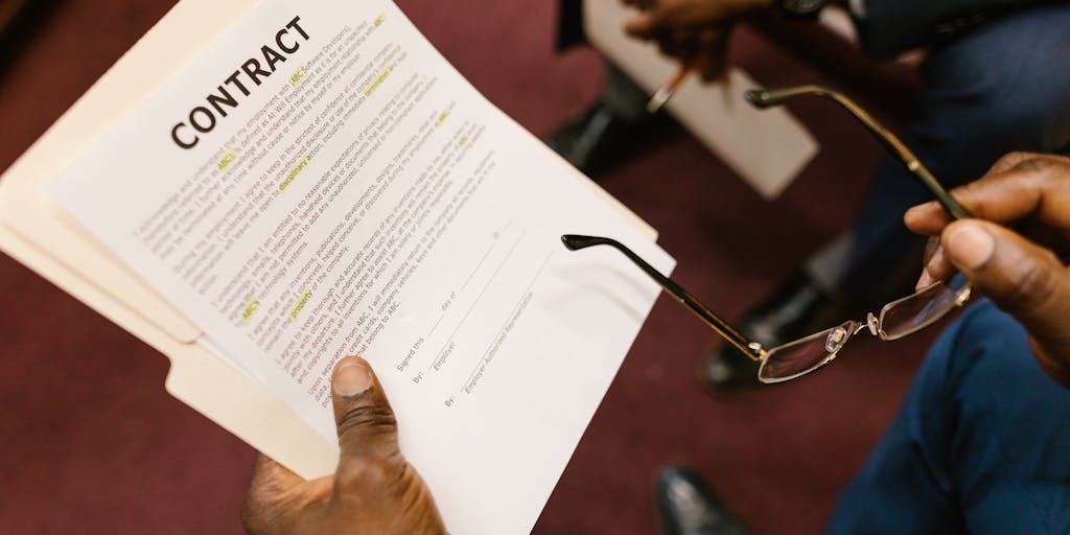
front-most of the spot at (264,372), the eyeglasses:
The spot at (264,372).
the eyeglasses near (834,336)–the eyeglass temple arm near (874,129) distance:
11 cm.
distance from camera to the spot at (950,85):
57 cm.
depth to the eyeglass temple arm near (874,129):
39 cm.
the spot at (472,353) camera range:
39 cm.
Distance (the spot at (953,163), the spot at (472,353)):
41 cm.
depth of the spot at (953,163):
57 cm.
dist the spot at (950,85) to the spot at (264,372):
53 cm.
